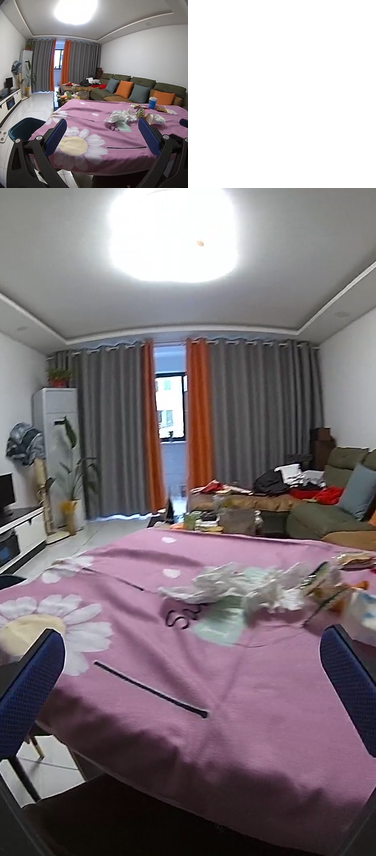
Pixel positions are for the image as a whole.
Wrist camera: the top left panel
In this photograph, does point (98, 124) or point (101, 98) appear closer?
point (98, 124)

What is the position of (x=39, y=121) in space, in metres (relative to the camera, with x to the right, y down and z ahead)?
(-0.289, 0.142, 0.385)

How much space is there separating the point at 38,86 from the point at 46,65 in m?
0.937

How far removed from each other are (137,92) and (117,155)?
1.819 m

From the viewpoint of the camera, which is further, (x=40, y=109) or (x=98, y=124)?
(x=40, y=109)

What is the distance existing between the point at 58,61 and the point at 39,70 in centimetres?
96.2

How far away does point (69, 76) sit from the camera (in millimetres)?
3838

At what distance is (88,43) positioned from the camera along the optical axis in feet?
12.419

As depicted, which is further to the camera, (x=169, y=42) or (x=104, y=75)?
(x=104, y=75)

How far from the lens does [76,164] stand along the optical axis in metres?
0.159

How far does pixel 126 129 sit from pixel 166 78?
186.7 cm

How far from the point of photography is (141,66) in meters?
2.060

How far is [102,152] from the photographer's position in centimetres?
19.1

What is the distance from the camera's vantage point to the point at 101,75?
395.2 centimetres

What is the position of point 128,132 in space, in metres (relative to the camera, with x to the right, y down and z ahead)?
(0.127, 0.144, 0.292)

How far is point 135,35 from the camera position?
82.89 inches

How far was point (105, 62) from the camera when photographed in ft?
12.157
